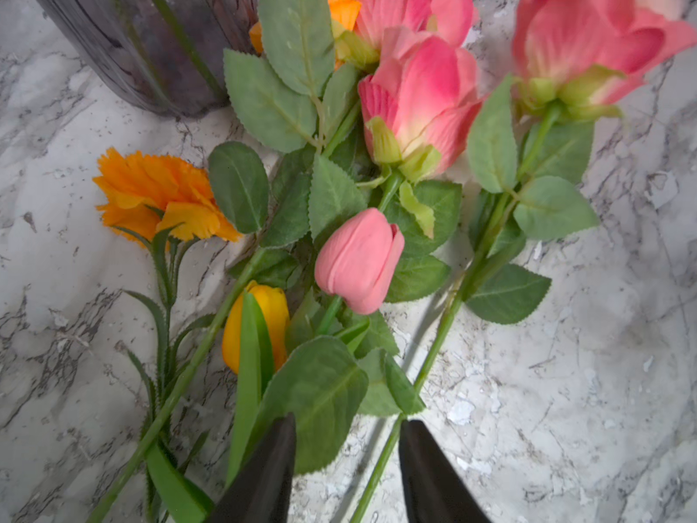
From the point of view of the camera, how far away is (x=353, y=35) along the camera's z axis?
151 mm

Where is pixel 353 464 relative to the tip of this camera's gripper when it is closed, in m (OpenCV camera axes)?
(0.004, 0.054, 0.067)

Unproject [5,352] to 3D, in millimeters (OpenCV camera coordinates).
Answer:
(-200, 50, 168)

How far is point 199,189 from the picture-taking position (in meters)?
0.146

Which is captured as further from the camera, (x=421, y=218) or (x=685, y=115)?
(x=685, y=115)

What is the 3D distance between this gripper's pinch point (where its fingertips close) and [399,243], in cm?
7.8

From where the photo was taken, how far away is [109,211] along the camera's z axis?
140mm

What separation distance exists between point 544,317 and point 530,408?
5.0 cm

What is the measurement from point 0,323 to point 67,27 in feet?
0.523

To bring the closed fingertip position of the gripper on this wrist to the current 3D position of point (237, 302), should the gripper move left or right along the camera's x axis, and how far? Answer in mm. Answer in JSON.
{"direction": "left", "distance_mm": 55}

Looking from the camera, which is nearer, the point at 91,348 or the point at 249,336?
the point at 249,336

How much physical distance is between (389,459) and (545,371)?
102 mm

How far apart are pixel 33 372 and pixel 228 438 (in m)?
0.120

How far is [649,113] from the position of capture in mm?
198

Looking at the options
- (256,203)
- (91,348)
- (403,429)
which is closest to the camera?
(403,429)

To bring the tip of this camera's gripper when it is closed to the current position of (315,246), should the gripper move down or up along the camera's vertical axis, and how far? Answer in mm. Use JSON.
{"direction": "up", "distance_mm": 59}

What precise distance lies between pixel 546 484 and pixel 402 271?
5.39 inches

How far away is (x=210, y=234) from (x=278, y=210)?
0.041 m

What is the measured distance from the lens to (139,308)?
173 millimetres

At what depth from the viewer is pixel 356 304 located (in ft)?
0.432

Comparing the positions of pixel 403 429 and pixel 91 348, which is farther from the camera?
pixel 91 348

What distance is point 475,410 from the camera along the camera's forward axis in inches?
6.59

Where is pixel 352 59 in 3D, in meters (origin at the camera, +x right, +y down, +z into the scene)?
(0.002, -0.098, 0.154)

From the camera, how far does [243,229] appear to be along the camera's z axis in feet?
0.481

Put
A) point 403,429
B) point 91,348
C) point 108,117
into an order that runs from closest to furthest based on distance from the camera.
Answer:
point 403,429, point 91,348, point 108,117

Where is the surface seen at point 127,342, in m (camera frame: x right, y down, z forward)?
(-0.130, 0.045, 0.170)

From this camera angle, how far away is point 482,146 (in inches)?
5.59
